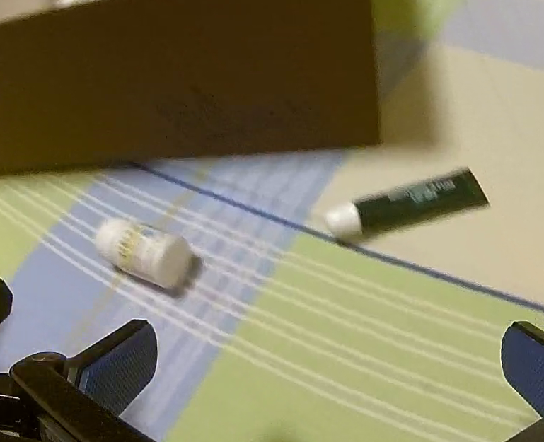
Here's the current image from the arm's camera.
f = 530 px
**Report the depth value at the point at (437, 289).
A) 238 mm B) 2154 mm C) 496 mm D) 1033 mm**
A

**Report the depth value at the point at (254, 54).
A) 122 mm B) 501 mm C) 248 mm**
C

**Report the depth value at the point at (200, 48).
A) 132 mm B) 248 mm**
B

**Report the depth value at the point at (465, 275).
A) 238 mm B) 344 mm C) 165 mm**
A

